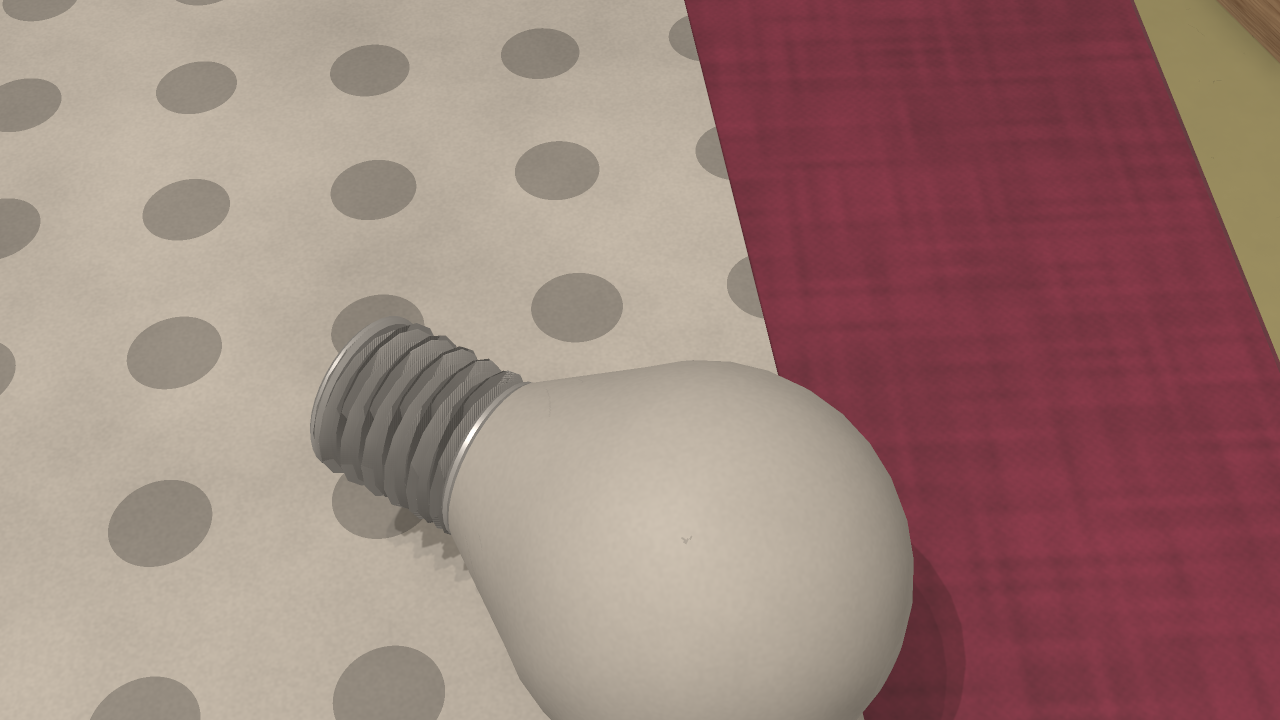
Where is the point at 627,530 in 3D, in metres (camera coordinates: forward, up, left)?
(0.173, -0.020, 0.001)

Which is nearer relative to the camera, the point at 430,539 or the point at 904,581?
the point at 904,581

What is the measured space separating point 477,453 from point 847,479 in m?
0.050

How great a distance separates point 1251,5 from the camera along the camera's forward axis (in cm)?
170.4

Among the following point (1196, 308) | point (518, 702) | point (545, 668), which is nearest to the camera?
point (545, 668)

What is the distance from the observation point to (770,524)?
17.3 cm

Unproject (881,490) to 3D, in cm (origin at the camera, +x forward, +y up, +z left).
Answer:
(18.6, -1.7, -3.1)

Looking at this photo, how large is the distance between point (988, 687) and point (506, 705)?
0.073 meters

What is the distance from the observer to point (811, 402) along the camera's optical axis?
190mm

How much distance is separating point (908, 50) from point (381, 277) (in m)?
0.126

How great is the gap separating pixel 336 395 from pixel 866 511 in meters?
0.078

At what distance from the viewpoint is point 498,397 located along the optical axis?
0.665ft

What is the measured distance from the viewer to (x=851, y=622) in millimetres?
177

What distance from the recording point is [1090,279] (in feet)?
0.892

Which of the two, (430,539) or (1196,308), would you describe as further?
(1196,308)

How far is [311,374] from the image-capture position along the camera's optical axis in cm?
25.8

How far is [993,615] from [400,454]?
0.096 meters

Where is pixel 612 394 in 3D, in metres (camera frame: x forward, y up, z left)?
(0.190, -0.004, 0.004)

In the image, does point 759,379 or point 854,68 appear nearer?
point 759,379

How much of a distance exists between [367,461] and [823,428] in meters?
0.067

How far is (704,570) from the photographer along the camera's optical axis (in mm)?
171

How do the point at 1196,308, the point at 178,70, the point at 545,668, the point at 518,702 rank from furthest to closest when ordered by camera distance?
the point at 178,70 > the point at 1196,308 > the point at 518,702 > the point at 545,668

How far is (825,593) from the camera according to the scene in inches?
6.85
